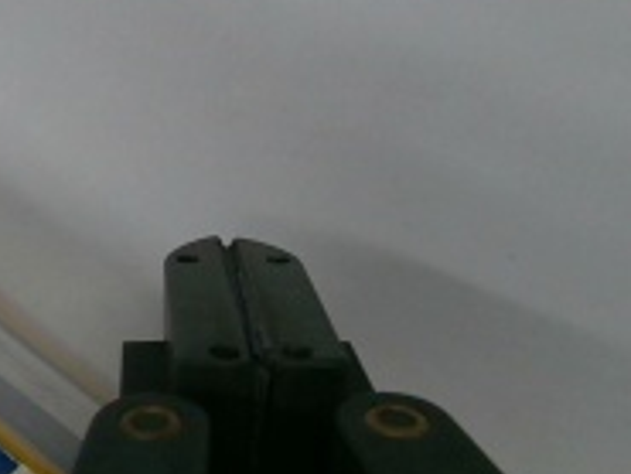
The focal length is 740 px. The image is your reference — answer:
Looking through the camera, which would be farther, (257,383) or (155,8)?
(155,8)

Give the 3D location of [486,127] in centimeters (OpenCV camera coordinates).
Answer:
(3.6, -2.4, 17.2)

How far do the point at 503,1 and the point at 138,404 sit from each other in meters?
0.136

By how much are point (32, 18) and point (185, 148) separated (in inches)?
1.91

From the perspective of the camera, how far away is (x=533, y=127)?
0.568 feet

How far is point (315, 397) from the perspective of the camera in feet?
0.262

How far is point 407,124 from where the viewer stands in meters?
0.171

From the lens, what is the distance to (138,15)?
0.553 ft

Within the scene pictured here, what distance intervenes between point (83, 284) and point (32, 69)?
52 millimetres

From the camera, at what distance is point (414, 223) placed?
170 mm

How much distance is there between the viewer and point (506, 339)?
0.169 m

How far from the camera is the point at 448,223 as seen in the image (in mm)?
170

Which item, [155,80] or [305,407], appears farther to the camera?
[155,80]

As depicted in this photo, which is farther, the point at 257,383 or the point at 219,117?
the point at 219,117

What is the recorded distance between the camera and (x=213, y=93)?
0.169 meters

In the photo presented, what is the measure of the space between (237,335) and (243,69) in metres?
0.099

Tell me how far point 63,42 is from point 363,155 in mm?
74

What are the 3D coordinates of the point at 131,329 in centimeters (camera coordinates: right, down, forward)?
(-4.2, 2.1, 16.4)

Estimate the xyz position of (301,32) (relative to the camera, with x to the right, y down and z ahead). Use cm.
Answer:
(-0.4, -4.6, 17.1)

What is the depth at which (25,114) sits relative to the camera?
165 millimetres

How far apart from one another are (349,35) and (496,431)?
0.092 meters
